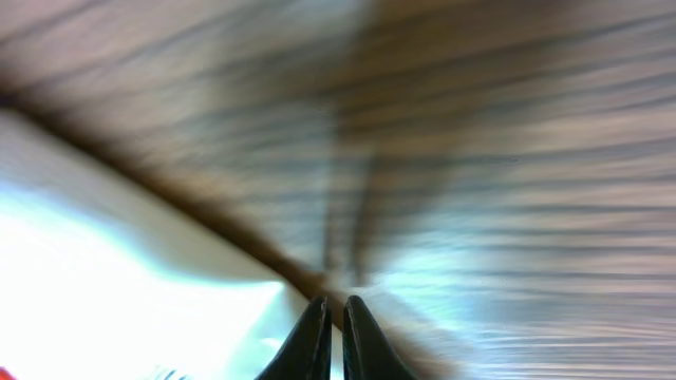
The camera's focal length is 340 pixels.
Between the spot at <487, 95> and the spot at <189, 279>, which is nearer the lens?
spot at <487, 95>
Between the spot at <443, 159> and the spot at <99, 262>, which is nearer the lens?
spot at <443, 159>
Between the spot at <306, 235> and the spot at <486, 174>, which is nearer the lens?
spot at <486, 174>
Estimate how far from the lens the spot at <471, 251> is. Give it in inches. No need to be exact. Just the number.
3
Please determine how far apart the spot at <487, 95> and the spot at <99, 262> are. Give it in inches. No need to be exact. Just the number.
4
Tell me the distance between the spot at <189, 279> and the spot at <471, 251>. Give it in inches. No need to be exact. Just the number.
3
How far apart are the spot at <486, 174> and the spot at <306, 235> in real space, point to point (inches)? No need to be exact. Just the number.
2
